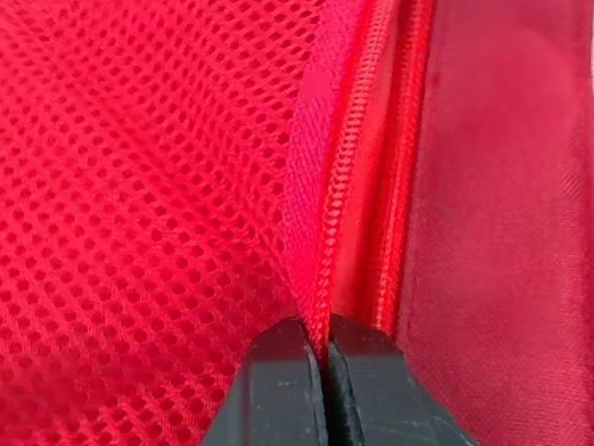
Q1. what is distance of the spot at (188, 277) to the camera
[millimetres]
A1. roughly 112 mm

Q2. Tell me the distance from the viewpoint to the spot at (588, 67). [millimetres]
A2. roughly 130 mm

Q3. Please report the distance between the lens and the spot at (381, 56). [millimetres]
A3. roughly 122 mm

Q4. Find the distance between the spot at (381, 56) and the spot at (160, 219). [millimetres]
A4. roughly 52 mm

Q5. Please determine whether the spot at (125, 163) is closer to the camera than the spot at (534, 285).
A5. nope

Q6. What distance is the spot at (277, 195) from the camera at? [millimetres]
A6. roughly 112 mm

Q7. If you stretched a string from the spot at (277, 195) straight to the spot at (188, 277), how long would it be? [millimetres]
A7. roughly 22 mm

